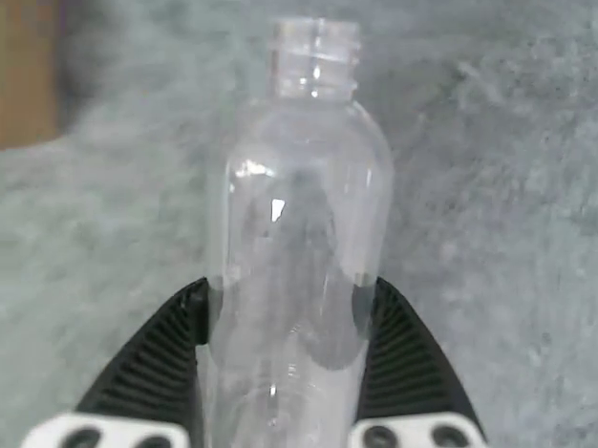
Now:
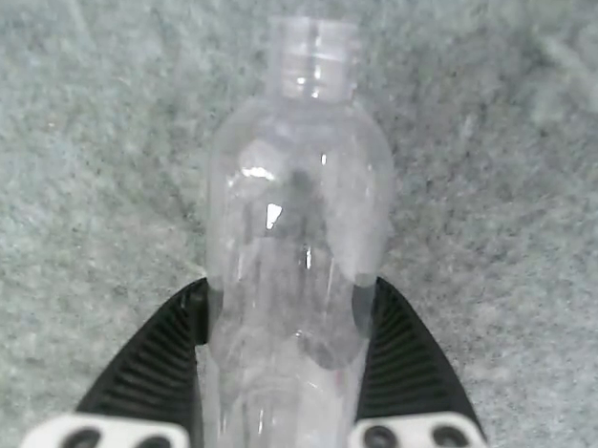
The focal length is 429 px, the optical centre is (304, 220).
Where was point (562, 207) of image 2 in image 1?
[488, 171]
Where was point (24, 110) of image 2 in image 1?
[137, 133]
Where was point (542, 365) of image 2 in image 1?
[495, 287]
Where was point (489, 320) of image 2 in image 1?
[453, 256]
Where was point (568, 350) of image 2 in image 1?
[512, 274]
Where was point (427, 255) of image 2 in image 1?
[405, 211]
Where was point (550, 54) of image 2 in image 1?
[464, 75]
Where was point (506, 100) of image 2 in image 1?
[442, 104]
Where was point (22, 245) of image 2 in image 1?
[130, 226]
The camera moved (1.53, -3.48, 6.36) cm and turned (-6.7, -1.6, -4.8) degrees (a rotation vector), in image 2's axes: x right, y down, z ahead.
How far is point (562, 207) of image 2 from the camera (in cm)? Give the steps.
In image 1: (488, 171)
Lens distortion: small
Without the rotation = (488, 171) rotated by (6.7, 1.6, 4.8) degrees = (512, 135)
Shift in y = 135 − 207 = -72 px
Pixels from centre = 135 − 220 = -85 px
Depth = (focal length × move down − pixels from centre × move ahead) / shift = (429 × (-3.48) − (-85) × 6.36) / (-72) = (-1492.92 − (-540.6)) / (-72) = -952.32 / (-72) = 13.2 cm
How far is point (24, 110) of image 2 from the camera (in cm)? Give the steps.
In image 1: (137, 133)
Lens distortion: small
Without the rotation = (137, 133) rotated by (6.7, 1.6, 4.8) degrees = (156, 67)
Shift in x = 156 − 24 = 132 px
Pixels from centre = 156 − 304 = -148 px
Depth = (focal length × move right − pixels from centre × move ahead) / shift = (429 × 1.53 − (-148) × 6.36) / 132 = (656.37 − (-941.28)) / 132 = 1597.65 / 132 = 12.1 cm
